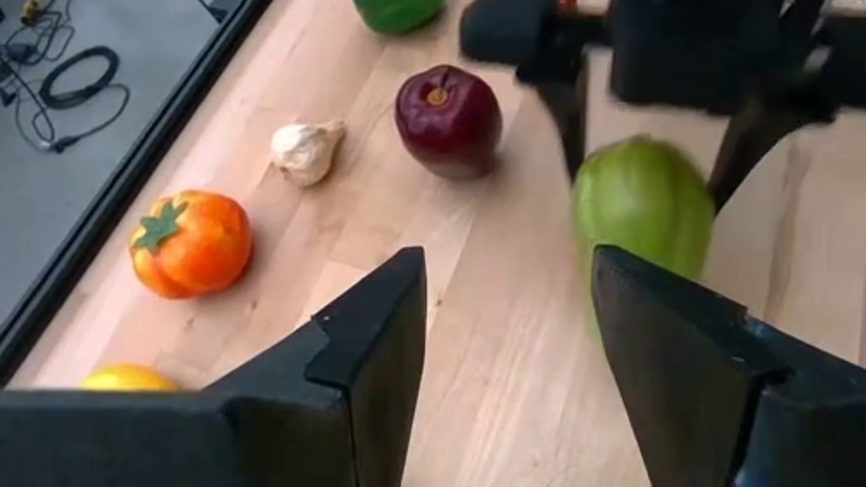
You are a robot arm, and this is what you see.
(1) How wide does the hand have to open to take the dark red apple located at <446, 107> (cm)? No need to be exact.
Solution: 7
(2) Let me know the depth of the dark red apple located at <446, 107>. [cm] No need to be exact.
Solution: 36
